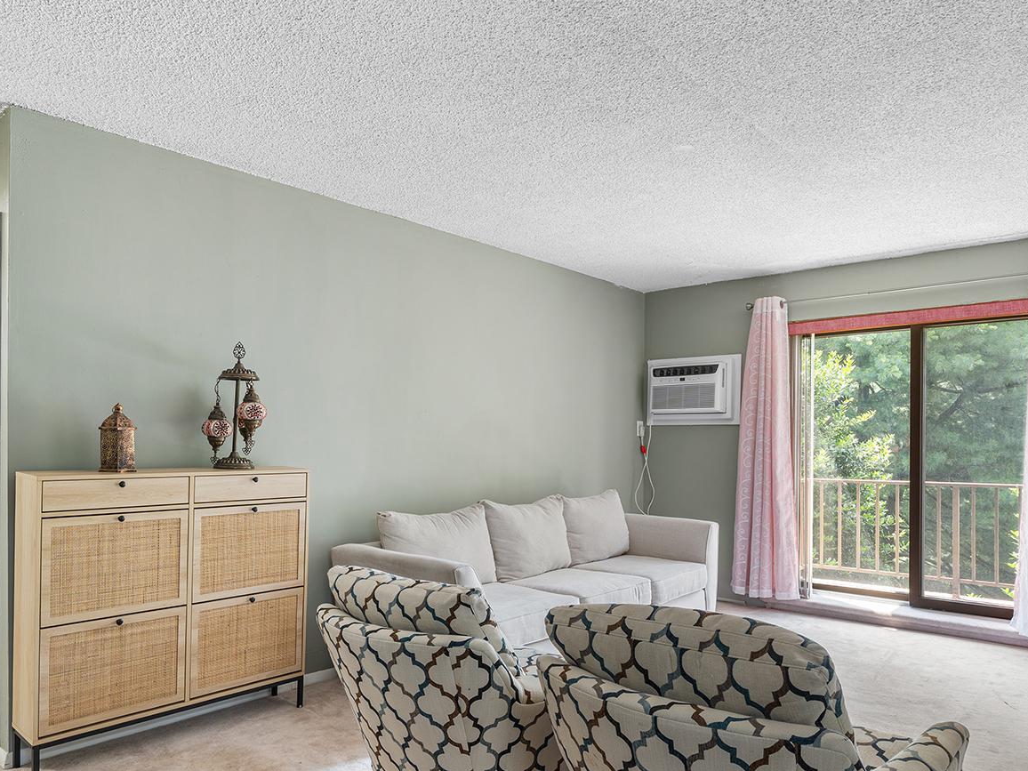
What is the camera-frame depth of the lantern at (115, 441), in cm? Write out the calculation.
Edge pixels: (117, 403), (116, 471)
Real span across the line of sight ≈ 26.5 cm
Span in the image = √((117 − 116)² + (471 − 403)²) = 68 px
Focal length ≈ 710 px
Depth = focal length × real span / span in the image = 710 × 26.5 / 68 = 276.7 cm
